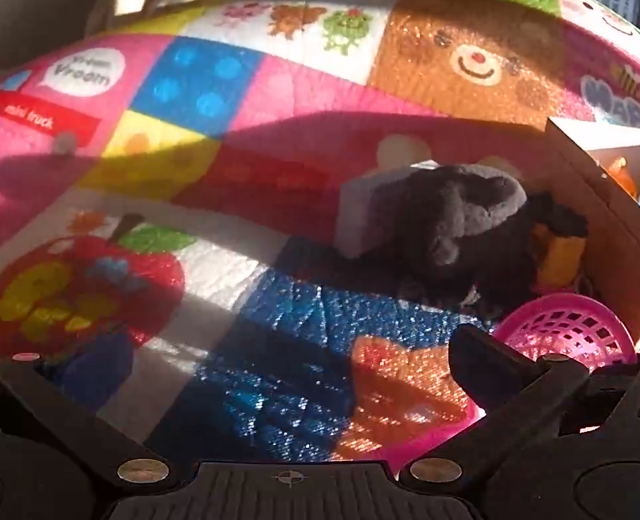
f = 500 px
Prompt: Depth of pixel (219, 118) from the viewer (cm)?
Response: I'd say 41 centimeters.

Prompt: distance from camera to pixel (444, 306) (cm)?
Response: About 28 centimeters.

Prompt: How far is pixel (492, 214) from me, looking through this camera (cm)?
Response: 25 centimeters, roughly.

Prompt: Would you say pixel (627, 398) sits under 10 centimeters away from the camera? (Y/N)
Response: Y.

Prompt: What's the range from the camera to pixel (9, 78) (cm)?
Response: Approximately 42 centimeters.

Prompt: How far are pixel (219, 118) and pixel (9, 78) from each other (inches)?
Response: I'd say 10 inches.

